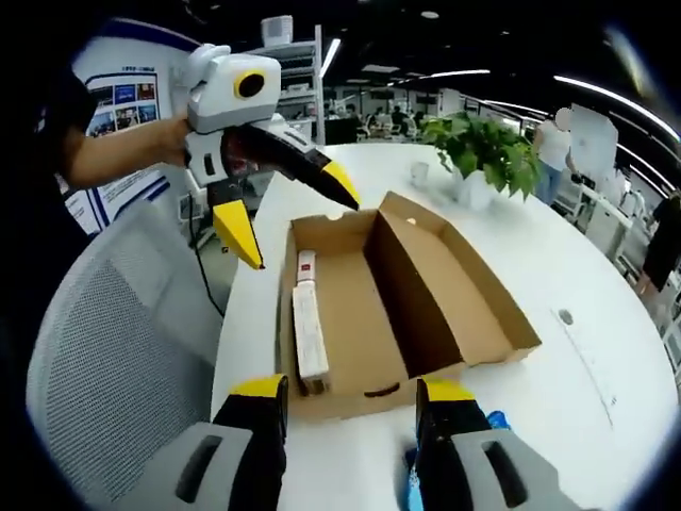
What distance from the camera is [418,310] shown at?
0.251 m

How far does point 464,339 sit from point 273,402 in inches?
7.11

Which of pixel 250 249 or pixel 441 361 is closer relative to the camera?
pixel 250 249

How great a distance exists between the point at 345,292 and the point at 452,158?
1.613ft

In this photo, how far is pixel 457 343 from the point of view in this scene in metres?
0.179

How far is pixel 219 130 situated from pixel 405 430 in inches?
13.33

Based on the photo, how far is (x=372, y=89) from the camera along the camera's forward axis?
14.781 ft

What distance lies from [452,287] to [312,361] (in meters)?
0.194

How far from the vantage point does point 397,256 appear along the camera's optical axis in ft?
1.004

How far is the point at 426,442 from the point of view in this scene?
6.1cm

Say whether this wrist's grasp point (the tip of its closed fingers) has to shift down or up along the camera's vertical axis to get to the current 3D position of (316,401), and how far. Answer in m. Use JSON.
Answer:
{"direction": "down", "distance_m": 0.042}

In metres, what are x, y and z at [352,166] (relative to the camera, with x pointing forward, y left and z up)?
(0.935, -0.009, 0.482)

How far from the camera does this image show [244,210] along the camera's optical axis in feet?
0.425

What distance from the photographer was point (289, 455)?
6.83 inches

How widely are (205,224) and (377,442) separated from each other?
2310 millimetres

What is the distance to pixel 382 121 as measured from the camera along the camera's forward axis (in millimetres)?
4674

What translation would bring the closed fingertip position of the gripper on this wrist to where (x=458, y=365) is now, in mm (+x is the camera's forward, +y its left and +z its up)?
(35, -79, -22)

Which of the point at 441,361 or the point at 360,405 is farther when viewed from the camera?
the point at 441,361

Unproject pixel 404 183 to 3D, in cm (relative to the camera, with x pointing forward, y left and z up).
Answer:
(74.6, -19.4, 32.2)

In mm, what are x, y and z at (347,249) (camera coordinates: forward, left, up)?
(413, 6, 44)

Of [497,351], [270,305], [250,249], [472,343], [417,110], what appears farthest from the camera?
[417,110]

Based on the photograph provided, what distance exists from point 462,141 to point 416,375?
569mm

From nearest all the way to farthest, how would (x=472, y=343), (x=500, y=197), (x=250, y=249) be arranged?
(x=250, y=249), (x=472, y=343), (x=500, y=197)

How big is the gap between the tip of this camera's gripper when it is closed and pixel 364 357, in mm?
146

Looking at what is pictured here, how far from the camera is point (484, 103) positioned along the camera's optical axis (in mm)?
3927

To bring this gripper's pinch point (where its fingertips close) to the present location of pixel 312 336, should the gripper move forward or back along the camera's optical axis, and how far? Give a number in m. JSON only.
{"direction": "forward", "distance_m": 0.091}
